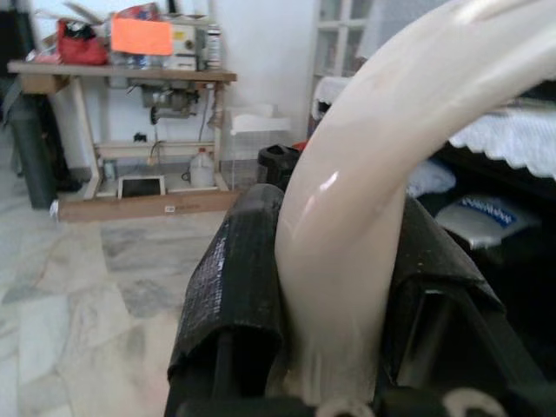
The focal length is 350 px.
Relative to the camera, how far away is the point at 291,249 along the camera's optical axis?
0.192 ft

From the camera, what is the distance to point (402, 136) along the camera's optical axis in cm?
6.5

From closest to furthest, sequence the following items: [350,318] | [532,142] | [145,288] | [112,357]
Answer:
[350,318], [532,142], [112,357], [145,288]

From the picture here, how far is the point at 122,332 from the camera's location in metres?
1.07

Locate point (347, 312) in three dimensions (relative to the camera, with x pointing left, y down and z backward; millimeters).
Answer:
(-12, 18, -60)

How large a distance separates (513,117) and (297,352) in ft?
3.21

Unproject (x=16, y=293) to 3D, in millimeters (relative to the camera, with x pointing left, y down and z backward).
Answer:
(902, 303, -1195)

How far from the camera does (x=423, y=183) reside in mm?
1061

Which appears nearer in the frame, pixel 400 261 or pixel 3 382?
pixel 400 261

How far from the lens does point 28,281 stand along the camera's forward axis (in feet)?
4.10

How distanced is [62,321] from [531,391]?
129.8 centimetres

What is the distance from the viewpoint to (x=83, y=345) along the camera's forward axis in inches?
40.17

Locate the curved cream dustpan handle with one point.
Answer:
(347, 226)

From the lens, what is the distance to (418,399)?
0.205 feet

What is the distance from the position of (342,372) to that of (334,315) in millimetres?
14

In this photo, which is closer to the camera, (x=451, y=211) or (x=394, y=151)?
(x=394, y=151)

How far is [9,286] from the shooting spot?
1224 mm

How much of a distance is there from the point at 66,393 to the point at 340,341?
1092mm
